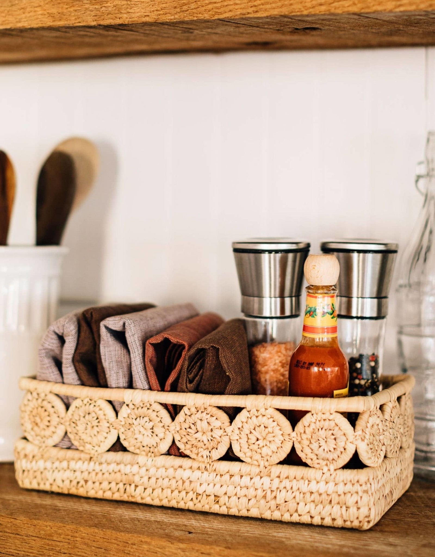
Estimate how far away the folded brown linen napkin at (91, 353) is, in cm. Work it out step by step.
Edge pixels: (131, 303), (84, 385)
True span across the line of sight ≈ 11.5 cm
Apparent span = sqrt((131 - 84)^2 + (385 - 303)^2) = 95 px
Focal length ≈ 560 px
Depth = focal length * true span / apparent span = 560 * 11.5 / 95 = 67.8 cm
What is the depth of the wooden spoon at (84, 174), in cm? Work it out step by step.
Edge pixels: (61, 141), (80, 204)
True span across the line of sight ≈ 10.1 cm
Apparent span = sqrt((80 - 61)^2 + (204 - 141)^2) = 66 px
Depth = focal length * true span / apparent span = 560 * 10.1 / 66 = 85.7 cm
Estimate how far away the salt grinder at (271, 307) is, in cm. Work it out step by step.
Edge pixels: (271, 237), (262, 394)
True span across the line of sight ≈ 19.2 cm
Apparent span = sqrt((271 - 262)^2 + (394 - 237)^2) = 157 px
Depth = focal length * true span / apparent span = 560 * 19.2 / 157 = 68.5 cm
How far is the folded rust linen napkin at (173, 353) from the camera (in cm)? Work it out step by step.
Edge pixels: (208, 312), (154, 390)
True span across the line of sight ≈ 11.2 cm
Apparent span = sqrt((208 - 154)^2 + (390 - 312)^2) = 95 px
Depth = focal length * true span / apparent span = 560 * 11.2 / 95 = 66.0 cm
